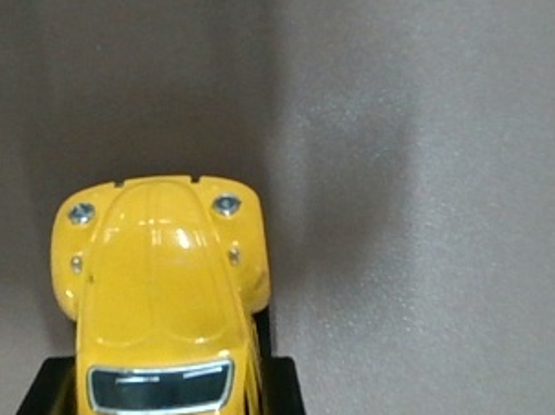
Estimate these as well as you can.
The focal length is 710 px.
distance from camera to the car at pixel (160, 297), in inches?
I'd say 5.3 inches.
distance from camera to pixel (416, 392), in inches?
I'd say 7.1 inches.
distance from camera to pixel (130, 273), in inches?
I'd say 5.4 inches.
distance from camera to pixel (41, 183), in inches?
I'd say 6.4 inches.
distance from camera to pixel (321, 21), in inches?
I'd say 6.1 inches.
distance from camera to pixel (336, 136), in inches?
I'd say 6.4 inches.
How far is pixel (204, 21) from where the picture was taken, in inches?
Depth: 6.0 inches.
